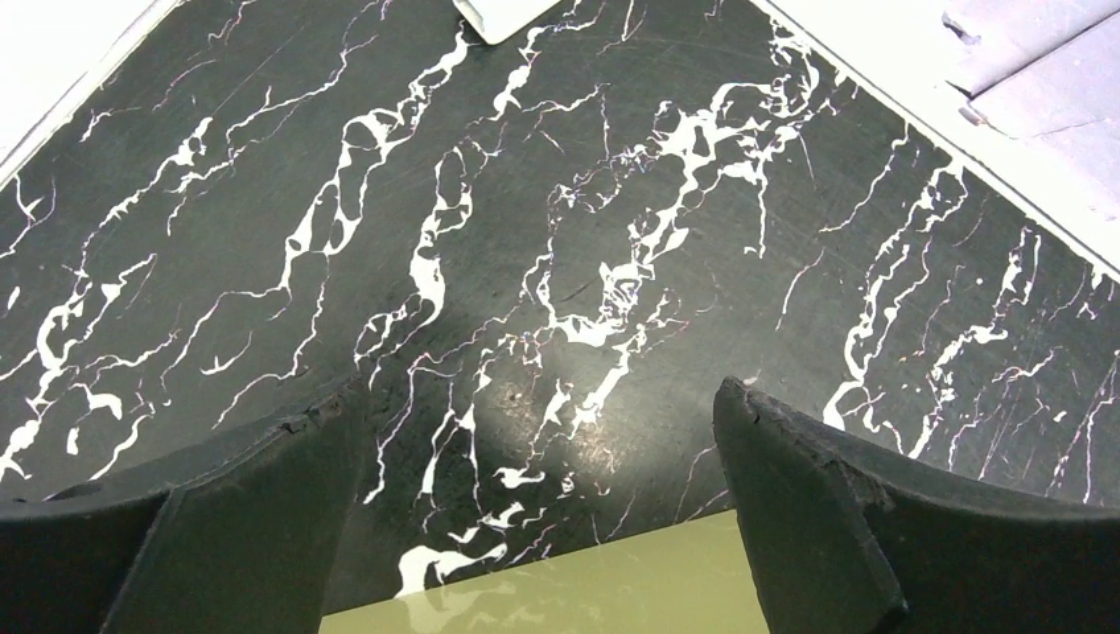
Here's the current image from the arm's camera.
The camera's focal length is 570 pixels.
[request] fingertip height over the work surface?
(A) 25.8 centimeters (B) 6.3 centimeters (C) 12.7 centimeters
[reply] (C) 12.7 centimeters
